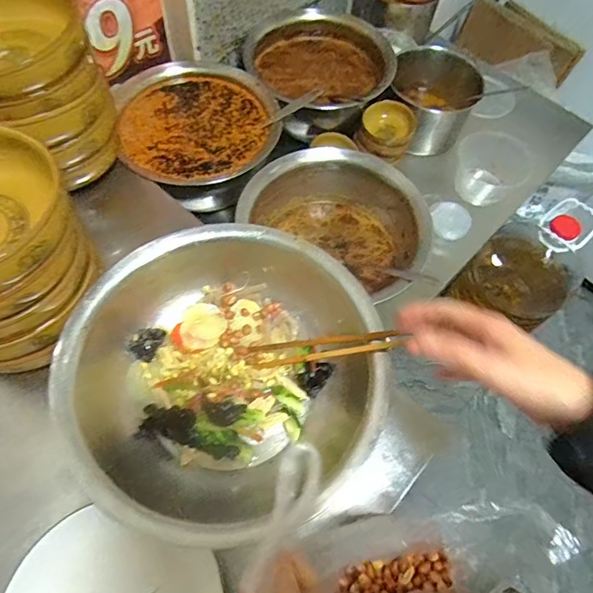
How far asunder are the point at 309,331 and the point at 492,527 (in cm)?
98.5

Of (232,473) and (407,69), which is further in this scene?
(407,69)

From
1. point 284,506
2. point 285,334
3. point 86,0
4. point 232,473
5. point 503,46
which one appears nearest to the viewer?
point 284,506

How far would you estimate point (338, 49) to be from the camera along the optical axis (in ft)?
3.096

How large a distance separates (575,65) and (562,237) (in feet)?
1.518

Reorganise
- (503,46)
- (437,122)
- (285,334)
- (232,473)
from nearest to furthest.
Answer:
(232,473) → (285,334) → (437,122) → (503,46)

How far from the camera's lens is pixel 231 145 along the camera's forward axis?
0.782 meters

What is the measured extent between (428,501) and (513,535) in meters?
0.219

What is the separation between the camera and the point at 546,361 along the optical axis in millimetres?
326

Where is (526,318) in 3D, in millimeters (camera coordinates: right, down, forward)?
(685, 66, 1350)

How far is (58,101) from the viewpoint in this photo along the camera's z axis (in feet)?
1.863

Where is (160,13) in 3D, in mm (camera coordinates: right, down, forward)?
(-239, -499, 801)

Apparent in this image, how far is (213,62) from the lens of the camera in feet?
2.845

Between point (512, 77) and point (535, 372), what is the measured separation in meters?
1.119

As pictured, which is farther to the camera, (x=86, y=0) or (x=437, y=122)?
(x=437, y=122)

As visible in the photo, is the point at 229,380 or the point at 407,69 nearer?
the point at 229,380

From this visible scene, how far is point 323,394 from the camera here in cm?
55.8

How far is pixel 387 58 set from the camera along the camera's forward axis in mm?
900

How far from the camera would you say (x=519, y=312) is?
1.363 m

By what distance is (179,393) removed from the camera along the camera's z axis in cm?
54.0

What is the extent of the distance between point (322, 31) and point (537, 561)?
4.500ft

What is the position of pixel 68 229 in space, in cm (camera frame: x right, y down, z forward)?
(-22.7, -6.7, 45.3)

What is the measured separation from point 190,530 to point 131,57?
78.8cm
